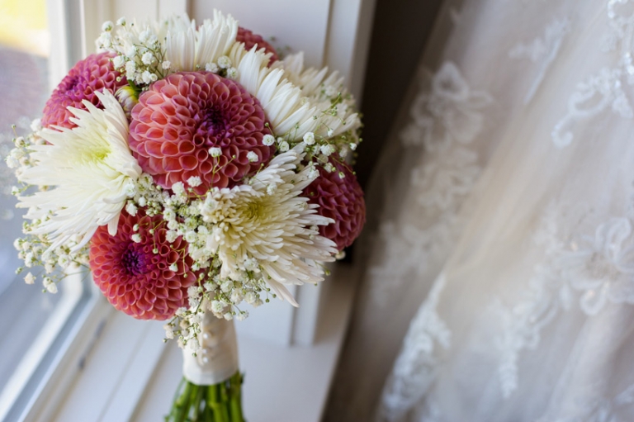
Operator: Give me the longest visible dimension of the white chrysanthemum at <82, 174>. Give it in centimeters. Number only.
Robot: 11.5
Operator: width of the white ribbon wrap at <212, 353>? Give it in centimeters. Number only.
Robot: 4.9
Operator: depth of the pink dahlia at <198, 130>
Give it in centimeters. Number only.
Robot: 48.9
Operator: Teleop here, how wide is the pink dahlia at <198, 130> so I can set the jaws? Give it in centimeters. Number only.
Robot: 10.2
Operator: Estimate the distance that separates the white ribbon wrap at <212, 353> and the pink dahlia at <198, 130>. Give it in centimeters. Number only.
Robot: 21.7
